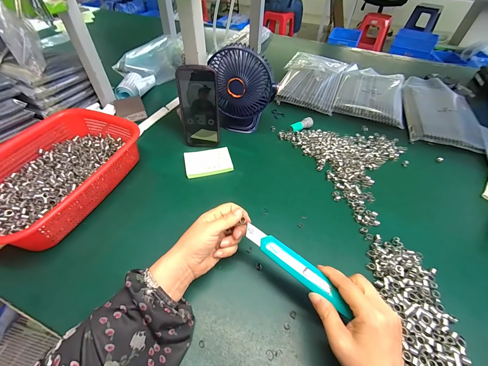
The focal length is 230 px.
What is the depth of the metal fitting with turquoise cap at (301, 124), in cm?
57.6
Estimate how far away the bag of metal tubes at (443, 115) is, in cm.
64.9
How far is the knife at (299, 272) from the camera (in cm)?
28.2
